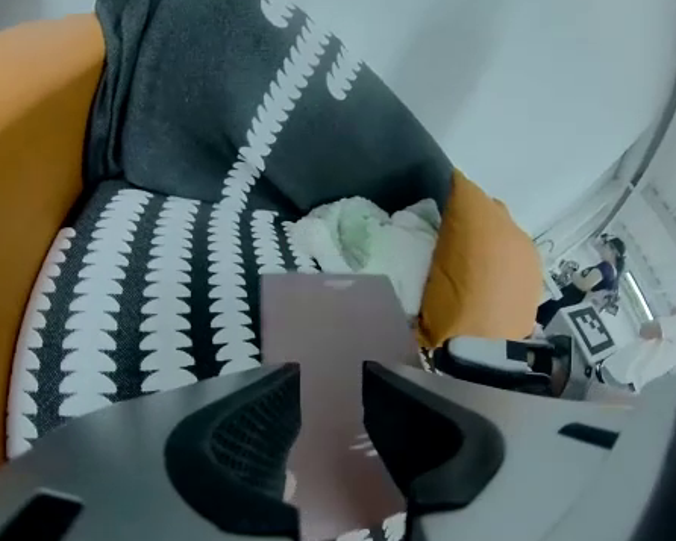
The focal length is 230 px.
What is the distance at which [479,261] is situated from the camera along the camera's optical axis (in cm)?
42.5

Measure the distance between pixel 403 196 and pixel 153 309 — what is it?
1.682ft

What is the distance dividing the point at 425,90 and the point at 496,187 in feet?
2.067

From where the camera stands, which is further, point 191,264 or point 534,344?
point 191,264

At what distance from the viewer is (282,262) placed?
33.8 cm

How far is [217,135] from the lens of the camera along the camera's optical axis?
9.89 inches

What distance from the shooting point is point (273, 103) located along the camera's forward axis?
0.258 meters

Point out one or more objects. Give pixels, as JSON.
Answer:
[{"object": "book", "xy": [325, 338]}]

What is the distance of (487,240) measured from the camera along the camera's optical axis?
0.433 metres

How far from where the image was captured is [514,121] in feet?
1.787

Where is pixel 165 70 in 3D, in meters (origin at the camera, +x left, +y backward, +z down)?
(0.198, -0.165, -0.226)

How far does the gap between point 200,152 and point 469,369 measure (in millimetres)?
404

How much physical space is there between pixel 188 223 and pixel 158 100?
0.160m

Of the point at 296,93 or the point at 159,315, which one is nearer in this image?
the point at 159,315

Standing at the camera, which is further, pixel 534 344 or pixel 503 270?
pixel 503 270

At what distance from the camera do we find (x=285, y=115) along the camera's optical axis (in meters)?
0.278

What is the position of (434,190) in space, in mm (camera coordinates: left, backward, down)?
(-257, -560, -210)

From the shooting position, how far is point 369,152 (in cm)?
39.1
